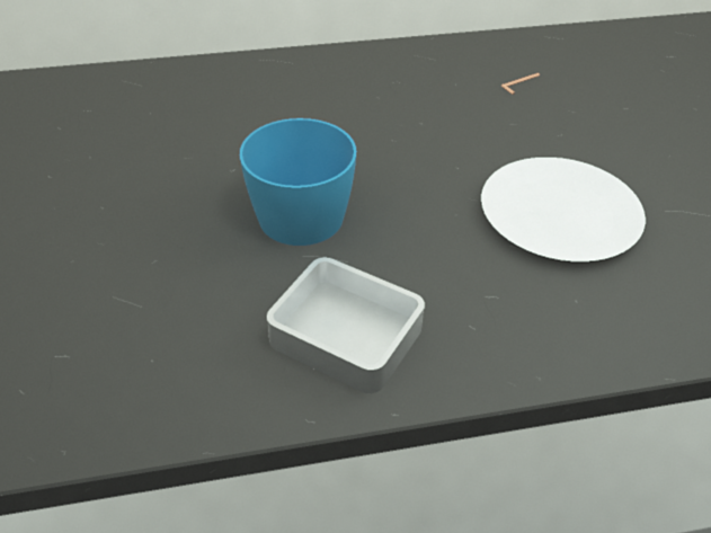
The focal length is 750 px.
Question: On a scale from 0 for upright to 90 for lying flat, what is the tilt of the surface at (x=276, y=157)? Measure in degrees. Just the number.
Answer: 8

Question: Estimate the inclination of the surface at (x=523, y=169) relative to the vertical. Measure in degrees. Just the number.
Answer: 69

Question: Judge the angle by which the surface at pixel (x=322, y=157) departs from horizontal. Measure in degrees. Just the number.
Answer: 82

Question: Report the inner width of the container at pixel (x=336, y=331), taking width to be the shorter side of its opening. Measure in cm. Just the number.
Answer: 8

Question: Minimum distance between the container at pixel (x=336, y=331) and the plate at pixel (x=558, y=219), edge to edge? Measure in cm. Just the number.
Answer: 13

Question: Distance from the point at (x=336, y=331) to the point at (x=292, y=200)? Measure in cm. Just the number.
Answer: 12

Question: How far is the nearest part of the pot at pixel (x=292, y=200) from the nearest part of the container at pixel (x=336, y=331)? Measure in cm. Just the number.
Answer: 4

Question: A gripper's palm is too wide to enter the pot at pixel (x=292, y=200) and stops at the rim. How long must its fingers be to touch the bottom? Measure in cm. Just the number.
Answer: 7

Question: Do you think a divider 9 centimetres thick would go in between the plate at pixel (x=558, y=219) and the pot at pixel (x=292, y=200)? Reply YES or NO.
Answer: YES

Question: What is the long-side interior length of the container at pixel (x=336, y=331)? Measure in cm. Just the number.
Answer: 9

